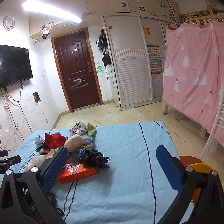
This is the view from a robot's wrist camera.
lens-to-black plastic bag located at column 94, row 159 distance (inches)	7.4
pixel column 144, row 83 observed depth (inches)	82.2
range the black plastic bag located at column 94, row 159 to pixel column 56, row 63 (inches)	101.5
measured depth of pixel column 52, row 178 (inches)	2.6
camera range to pixel column 100, row 201 (inches)	5.4
closer to viewer pixel column 56, row 63 vs pixel column 103, row 99	pixel column 56, row 63
